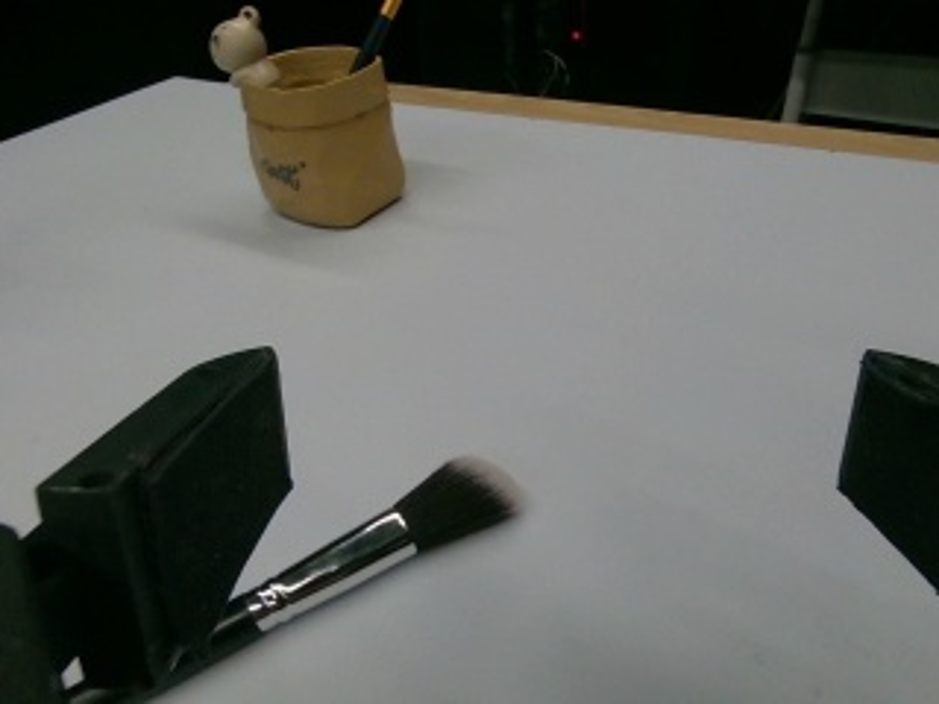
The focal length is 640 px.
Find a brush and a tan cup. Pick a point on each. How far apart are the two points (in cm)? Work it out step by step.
Brush: at (371, 48), depth ≈ 32.6 cm
Tan cup: at (324, 148), depth ≈ 31.9 cm
Offset in the image plane ≈ 5.8 cm
Depth offset = 32.6 − 31.9 = 0.7 cm
Total distance = √(offset in the image plane² + depth offset²) = √(5.8² + 0.7²) = 5.8 cm
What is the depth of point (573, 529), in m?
0.189
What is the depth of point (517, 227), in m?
0.336
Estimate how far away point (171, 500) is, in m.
0.066
